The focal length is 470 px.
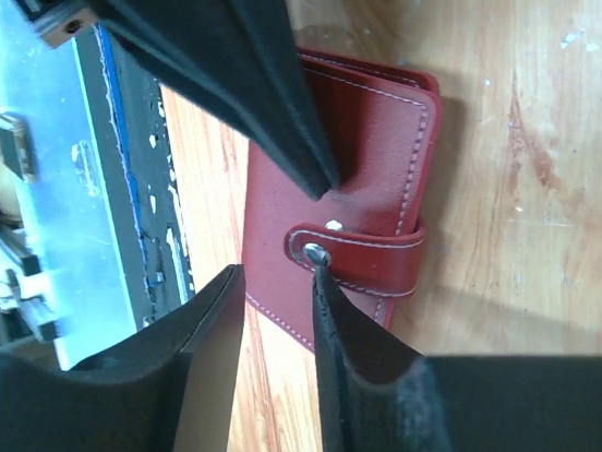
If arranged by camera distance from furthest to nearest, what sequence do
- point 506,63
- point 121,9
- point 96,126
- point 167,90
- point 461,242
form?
point 96,126 → point 167,90 → point 461,242 → point 506,63 → point 121,9

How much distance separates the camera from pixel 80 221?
1.489ft

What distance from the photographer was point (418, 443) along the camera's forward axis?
0.036 meters

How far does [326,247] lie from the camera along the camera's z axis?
151mm

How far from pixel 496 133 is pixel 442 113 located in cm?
1.5

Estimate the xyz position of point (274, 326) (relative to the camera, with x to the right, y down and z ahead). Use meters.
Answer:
(-0.013, 0.049, 0.230)

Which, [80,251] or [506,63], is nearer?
[506,63]

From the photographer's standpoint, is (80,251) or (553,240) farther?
(80,251)

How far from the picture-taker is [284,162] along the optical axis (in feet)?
0.429

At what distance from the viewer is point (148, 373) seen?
0.065 metres

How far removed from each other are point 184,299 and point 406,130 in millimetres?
223

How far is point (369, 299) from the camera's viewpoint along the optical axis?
147 mm

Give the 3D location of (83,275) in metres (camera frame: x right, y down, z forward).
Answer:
(-0.233, 0.053, 0.498)

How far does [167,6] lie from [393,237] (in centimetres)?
8.3

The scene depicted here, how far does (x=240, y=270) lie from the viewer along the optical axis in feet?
0.477

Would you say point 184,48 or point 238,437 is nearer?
point 184,48

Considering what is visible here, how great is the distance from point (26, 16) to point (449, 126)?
0.411 ft

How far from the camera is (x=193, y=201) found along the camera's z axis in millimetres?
263

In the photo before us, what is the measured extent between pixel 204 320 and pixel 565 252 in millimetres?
88

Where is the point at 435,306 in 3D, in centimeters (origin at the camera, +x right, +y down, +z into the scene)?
(4.3, 2.6, 15.1)

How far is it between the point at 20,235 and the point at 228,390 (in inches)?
33.45

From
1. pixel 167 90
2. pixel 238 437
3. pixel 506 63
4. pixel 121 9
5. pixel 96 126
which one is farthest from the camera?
pixel 96 126

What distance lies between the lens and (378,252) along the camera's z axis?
138 millimetres
